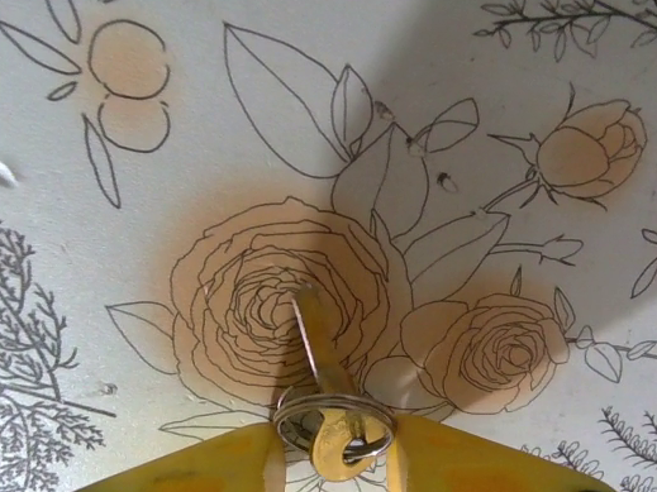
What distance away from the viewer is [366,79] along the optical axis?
0.237 ft

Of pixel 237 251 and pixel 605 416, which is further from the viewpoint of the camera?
pixel 605 416

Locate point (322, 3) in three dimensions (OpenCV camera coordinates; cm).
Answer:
(-0.1, -3.3, 6.8)

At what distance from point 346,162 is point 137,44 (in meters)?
0.033

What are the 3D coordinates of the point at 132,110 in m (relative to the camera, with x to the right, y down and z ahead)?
(-0.027, -0.019, 0.069)

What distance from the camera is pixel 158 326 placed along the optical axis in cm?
8.0

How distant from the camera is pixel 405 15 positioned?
70 mm

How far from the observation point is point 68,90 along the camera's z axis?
0.067 m

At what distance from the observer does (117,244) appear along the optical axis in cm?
7.5

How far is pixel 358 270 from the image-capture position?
82 mm

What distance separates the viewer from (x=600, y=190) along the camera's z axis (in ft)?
0.275

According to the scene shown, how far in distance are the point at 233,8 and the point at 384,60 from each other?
0.022 m

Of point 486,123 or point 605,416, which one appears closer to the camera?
point 486,123

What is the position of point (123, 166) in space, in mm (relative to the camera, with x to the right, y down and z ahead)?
(-30, -12, 71)

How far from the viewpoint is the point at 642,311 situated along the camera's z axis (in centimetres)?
9.4

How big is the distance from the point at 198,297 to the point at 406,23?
52 mm

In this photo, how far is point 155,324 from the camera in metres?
0.080

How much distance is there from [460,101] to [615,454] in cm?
8.5

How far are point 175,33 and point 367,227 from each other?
1.55 inches

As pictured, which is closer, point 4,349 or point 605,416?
point 4,349

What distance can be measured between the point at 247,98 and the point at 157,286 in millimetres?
32
